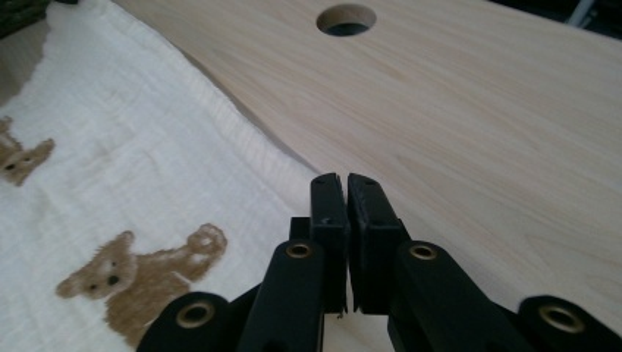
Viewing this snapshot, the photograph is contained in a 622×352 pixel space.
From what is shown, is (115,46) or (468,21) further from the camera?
(115,46)

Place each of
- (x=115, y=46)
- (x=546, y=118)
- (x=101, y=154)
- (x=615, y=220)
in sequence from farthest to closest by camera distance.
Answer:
(x=115, y=46), (x=101, y=154), (x=546, y=118), (x=615, y=220)

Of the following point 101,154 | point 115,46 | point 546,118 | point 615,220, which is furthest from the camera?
point 115,46

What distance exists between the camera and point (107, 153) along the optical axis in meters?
0.210

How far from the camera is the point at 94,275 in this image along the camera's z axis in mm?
164

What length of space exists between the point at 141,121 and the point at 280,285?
0.208 m

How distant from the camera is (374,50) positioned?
0.234m

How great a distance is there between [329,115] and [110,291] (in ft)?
0.508

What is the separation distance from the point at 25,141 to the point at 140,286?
158 millimetres

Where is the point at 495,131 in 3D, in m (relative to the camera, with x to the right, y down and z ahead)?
(0.106, -0.026, 0.182)

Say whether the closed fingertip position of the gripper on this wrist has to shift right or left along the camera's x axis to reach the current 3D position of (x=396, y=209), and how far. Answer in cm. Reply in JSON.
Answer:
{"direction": "right", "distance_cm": 3.5}

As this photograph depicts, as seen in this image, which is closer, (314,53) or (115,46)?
(314,53)

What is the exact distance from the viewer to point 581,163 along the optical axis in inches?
6.48

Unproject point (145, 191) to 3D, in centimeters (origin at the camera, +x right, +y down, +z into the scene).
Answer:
(-9.8, 0.9, 18.9)

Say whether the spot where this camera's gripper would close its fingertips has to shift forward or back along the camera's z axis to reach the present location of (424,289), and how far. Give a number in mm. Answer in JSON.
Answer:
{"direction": "back", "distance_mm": 56}

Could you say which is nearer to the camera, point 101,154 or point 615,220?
point 615,220

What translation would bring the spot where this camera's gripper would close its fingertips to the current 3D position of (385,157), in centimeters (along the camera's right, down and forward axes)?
(3.4, -1.7, 6.9)

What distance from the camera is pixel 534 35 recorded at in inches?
8.74

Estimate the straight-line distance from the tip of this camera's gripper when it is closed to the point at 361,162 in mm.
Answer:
74

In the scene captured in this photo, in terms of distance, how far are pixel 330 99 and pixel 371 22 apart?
0.098 meters

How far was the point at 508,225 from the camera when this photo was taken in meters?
0.152

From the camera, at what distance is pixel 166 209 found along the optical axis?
7.12 inches

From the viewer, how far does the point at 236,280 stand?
153mm

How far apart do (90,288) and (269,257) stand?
0.093 m

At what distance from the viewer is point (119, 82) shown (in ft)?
0.819

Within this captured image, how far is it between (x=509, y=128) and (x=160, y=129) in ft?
0.718

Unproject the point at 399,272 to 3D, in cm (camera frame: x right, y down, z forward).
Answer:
(1.8, 2.0, 6.5)
